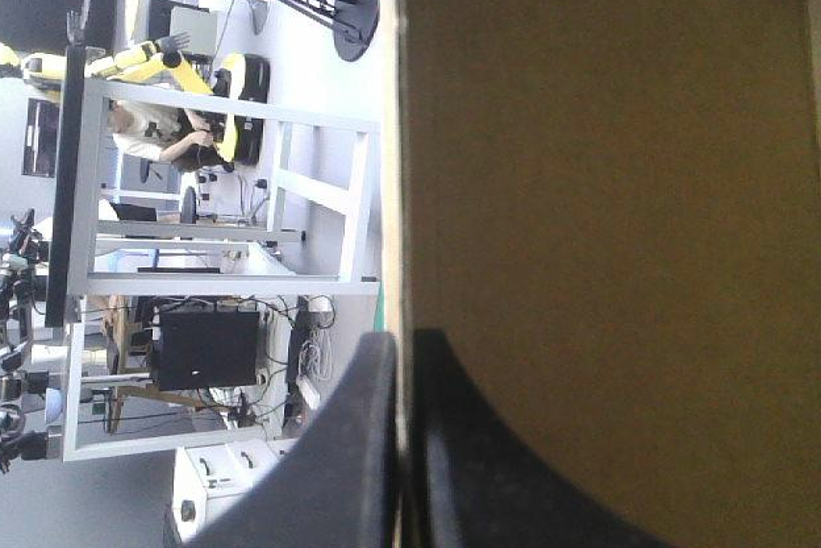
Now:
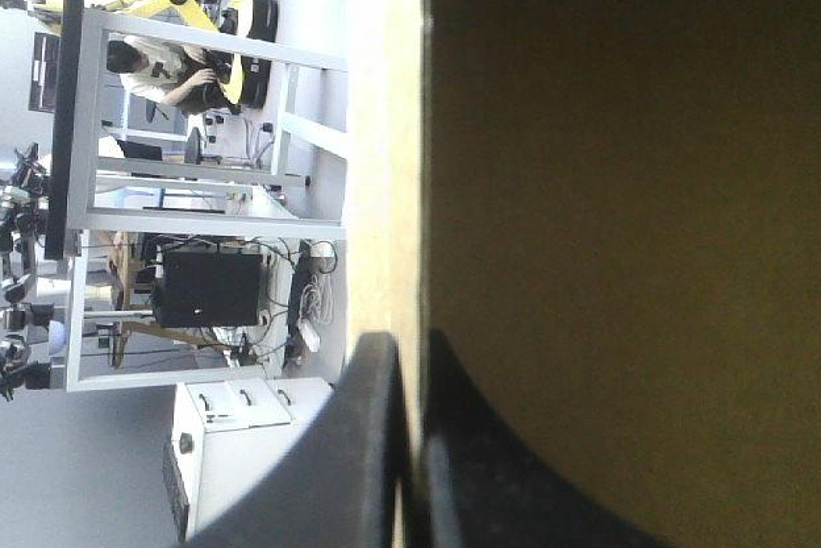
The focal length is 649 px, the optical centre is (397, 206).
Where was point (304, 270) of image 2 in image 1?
[302, 326]
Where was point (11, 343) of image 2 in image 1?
[6, 413]
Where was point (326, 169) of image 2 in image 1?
[322, 223]
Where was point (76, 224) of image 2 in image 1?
[77, 290]
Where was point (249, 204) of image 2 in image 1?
[245, 261]
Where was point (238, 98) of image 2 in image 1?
[232, 155]
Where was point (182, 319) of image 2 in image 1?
[179, 381]
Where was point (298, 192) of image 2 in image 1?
[294, 247]
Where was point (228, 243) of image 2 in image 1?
[225, 301]
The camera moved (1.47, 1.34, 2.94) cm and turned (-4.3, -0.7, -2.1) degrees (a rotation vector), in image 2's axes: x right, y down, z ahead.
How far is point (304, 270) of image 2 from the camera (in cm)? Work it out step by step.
In image 1: (302, 326)
Lens distortion: small
Without the rotation = (302, 326) rotated by (4.3, 0.7, 2.1) degrees = (308, 273)
Disparity in x = 308 - 304 = 4 px, too small to triangulate
Estimated depth ≈ 311.0 cm
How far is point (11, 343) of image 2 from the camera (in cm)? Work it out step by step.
In image 1: (6, 413)
Lens distortion: small
Without the rotation = (6, 413) rotated by (4.3, 0.7, 2.1) degrees = (18, 345)
Disparity in x = 18 - 11 = 7 px, too small to triangulate
Estimated depth ≈ 284.5 cm
